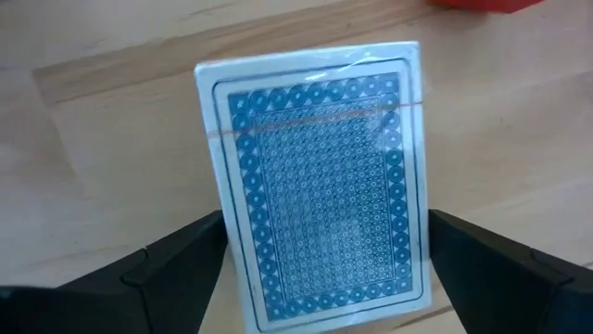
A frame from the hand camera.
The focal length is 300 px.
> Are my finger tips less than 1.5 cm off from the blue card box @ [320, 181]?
nope
